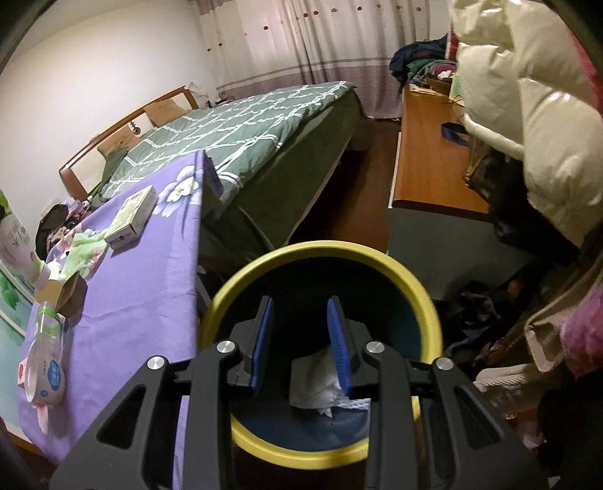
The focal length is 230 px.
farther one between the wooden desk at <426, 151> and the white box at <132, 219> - the wooden desk
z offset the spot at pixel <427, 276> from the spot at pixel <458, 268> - 7.9 centimeters
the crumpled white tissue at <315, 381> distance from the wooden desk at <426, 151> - 68.9 centimeters
